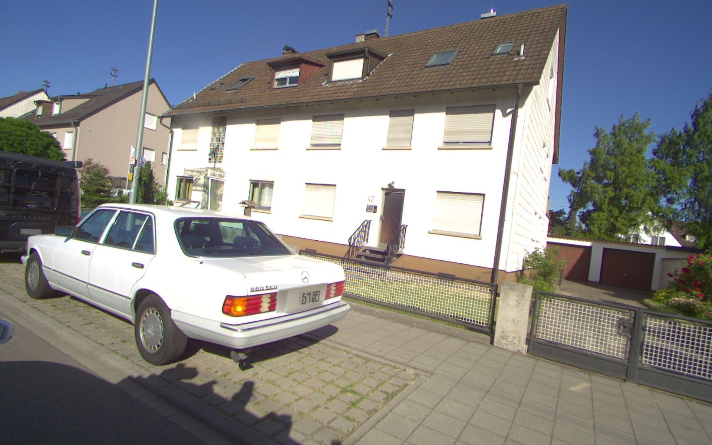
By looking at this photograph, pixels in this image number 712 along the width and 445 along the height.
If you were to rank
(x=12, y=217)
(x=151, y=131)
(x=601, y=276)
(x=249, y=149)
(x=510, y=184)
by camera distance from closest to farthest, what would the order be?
(x=12, y=217)
(x=510, y=184)
(x=249, y=149)
(x=601, y=276)
(x=151, y=131)

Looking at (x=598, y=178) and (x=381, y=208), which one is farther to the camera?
(x=598, y=178)

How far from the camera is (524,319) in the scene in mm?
5039

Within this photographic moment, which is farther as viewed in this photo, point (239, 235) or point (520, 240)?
point (520, 240)

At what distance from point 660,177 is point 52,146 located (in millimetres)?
45952

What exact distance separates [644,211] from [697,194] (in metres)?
5.27

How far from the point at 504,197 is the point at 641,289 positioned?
626 inches

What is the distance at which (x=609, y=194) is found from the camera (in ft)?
109

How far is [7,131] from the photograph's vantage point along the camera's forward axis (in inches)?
698

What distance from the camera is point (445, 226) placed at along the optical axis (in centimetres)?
1187

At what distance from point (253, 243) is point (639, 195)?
3820 centimetres

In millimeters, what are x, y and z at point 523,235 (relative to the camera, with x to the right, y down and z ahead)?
(5531, 85, 12170)

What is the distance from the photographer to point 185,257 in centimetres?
342

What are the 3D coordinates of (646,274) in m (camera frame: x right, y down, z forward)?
(16.39, 2.29, 20.74)

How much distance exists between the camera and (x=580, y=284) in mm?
21048

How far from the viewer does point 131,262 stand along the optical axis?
12.0ft

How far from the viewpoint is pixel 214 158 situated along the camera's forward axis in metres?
18.1

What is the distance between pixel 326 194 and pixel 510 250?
23.3 feet

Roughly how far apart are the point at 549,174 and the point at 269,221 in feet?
43.0

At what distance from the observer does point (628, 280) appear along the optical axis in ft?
69.4

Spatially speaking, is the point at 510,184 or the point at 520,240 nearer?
the point at 510,184

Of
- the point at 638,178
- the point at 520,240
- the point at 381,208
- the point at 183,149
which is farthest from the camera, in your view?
the point at 638,178

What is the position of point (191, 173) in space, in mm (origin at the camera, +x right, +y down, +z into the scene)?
(-8528, -2930, 18813)
